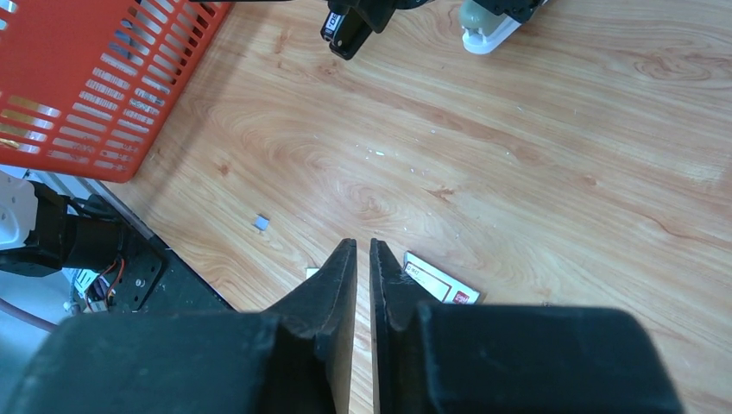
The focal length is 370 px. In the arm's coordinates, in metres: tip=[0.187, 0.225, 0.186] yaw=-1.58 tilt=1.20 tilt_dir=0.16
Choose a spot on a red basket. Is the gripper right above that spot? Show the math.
Red basket: at (100, 56)
Where the gripper would land: (444, 282)
Gap right in the picture ≈ -0.333 m
Gap up in the picture ≈ 0.245 m
Picture right, in the arm's axes = (cos(yaw), sin(yaw)) = (cos(-1.58), sin(-1.58)) = (-0.009, -1.000)
Picture up, in the arm's axes = (-sin(yaw), cos(yaw)) = (1.000, -0.009)
Move = gap right · picture right + gap up · picture up = -0.333 · (-0.009, -1.000) + 0.245 · (1.000, -0.009) = (0.248, 0.331) m
New position = tip + move = (0.187, 0.225) + (0.248, 0.331) = (0.435, 0.556) m
Distance to move = √(0.248² + 0.331²) = 0.414 m
Lined up (within 0.02 m)? 0.414 ≥ 0.02, so no
